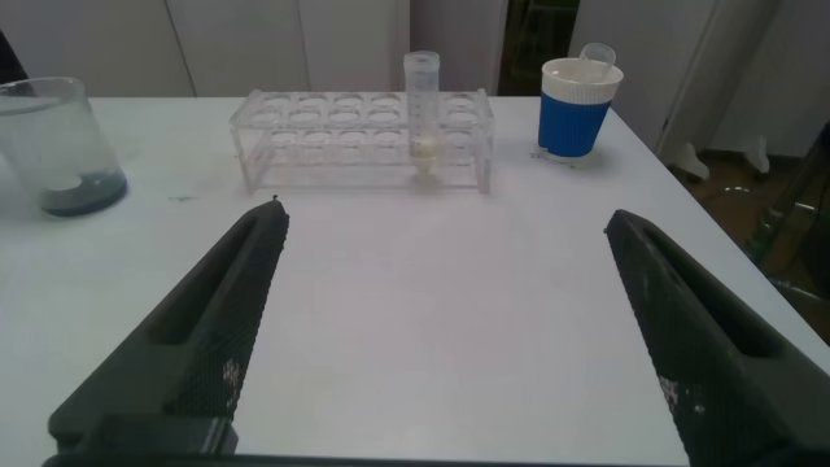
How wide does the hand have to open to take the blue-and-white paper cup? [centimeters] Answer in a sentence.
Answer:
The real-world width of the blue-and-white paper cup is close to 6.3 cm.
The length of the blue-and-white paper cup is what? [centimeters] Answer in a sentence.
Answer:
From one end to the other, the blue-and-white paper cup is roughly 10.1 cm.
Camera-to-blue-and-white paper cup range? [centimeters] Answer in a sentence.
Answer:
The blue-and-white paper cup sits 40.7 cm from the camera.
